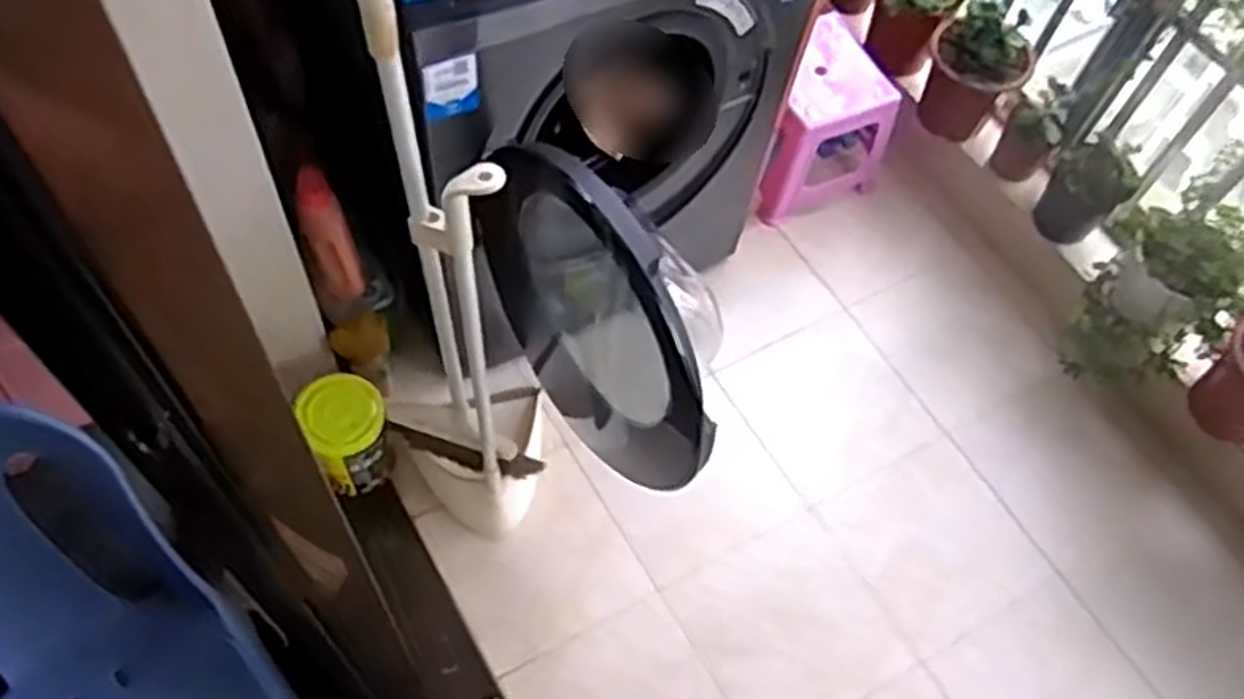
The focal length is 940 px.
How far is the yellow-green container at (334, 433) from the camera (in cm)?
147.5
